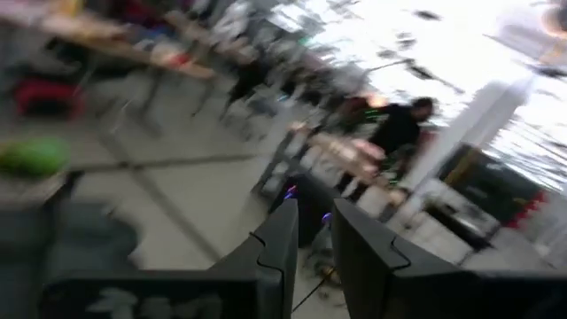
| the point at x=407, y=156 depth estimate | 2.75 metres |
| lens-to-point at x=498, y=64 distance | 2.89 metres |
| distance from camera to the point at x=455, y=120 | 2.95 metres |
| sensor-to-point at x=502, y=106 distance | 2.85 metres |
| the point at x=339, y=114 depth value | 2.90 metres |
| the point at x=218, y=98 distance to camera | 4.88 metres |
